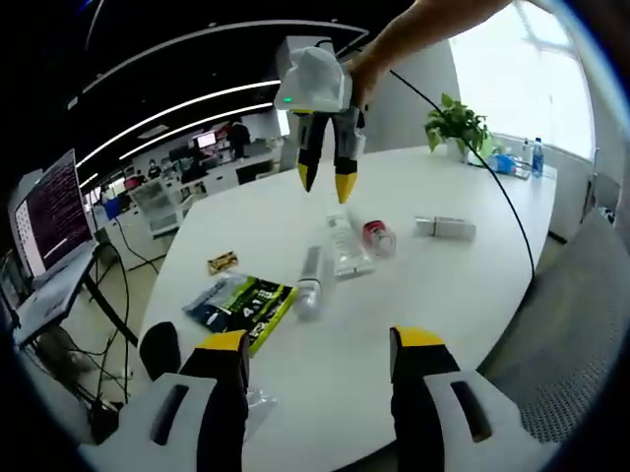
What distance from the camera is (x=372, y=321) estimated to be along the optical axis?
21.7 centimetres

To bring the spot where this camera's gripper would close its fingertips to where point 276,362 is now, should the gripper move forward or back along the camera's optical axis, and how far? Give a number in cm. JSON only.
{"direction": "forward", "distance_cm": 6.2}

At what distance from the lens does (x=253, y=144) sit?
11.100 ft

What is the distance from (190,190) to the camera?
2.127 metres

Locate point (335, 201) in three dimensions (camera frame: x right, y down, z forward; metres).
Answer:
(0.045, -0.096, 0.570)

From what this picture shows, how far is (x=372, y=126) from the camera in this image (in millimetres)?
3135

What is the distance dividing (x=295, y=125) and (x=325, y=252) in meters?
2.960

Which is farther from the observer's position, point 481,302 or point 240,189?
point 240,189

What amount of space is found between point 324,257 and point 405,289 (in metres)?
0.145

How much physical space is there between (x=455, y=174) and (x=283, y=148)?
191.4 centimetres

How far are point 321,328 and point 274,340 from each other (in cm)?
5.6

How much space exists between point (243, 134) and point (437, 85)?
357.3 centimetres

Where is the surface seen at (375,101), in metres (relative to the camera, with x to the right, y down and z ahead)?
(0.935, -2.211, 2.834)

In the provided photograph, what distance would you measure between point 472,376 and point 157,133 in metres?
6.250

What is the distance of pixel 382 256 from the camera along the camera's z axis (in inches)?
12.53

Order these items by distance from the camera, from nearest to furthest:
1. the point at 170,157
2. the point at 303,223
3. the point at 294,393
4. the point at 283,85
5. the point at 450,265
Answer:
the point at 294,393 < the point at 283,85 < the point at 450,265 < the point at 303,223 < the point at 170,157

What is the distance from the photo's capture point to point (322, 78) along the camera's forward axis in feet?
0.524

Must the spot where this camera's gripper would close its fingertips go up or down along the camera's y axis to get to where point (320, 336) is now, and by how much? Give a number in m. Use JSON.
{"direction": "down", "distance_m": 0.060}

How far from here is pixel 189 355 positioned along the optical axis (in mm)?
194

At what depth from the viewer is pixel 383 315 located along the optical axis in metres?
0.220

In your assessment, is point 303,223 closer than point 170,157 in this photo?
Yes

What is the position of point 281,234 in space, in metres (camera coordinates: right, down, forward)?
(-0.081, -0.003, 0.443)

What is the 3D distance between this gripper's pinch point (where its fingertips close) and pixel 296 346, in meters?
0.107

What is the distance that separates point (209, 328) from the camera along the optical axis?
23.0cm

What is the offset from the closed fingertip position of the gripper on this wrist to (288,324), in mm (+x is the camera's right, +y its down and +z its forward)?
(-33, 55, 108)

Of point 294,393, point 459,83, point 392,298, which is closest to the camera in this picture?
point 294,393

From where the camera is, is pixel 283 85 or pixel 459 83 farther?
pixel 459 83
